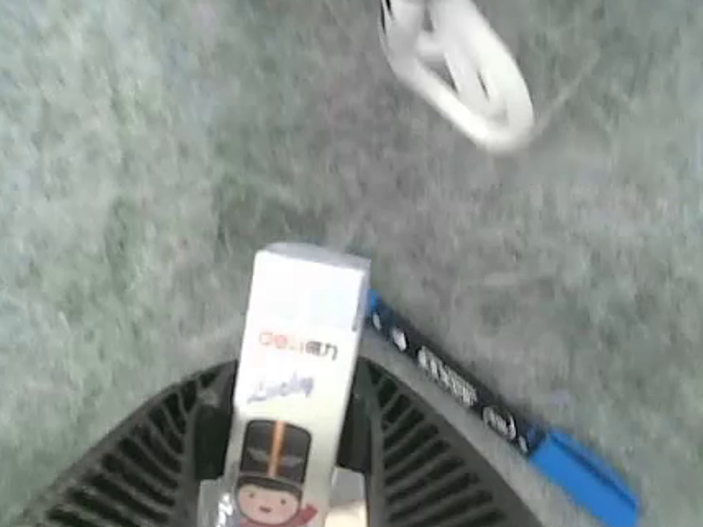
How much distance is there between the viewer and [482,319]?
0.273 m

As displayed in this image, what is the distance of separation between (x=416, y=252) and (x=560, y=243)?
53 millimetres

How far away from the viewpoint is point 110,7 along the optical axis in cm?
30.0

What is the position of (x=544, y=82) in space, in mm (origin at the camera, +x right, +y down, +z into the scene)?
(73, -69, 283)

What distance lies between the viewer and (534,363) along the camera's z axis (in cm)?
27.0

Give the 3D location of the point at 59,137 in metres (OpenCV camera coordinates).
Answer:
(-0.117, -0.051, 0.296)

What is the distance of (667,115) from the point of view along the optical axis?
0.279m

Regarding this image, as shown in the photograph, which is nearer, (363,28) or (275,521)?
(275,521)

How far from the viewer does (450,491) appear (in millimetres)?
103

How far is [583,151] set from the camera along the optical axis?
279mm

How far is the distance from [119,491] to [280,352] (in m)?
0.035

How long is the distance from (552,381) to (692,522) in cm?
6.6

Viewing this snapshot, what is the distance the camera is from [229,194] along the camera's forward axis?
0.285 meters

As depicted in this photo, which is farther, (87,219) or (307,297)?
(87,219)

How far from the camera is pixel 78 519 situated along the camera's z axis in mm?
89

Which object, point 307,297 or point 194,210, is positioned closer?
point 307,297

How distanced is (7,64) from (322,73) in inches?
5.24

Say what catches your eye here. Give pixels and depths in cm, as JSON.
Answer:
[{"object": "small boxed eraser", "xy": [294, 330], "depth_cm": 12.2}]
